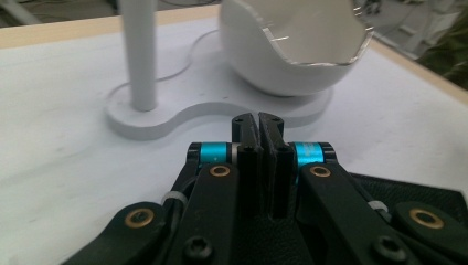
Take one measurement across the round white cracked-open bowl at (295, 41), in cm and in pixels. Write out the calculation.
Actual span ~ 12.4 cm
Edge pixels: (223, 48), (365, 48)
Span in pixels = 365 - 223 = 142 px
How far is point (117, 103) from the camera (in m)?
0.190
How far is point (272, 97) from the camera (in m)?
0.240
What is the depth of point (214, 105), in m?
0.218
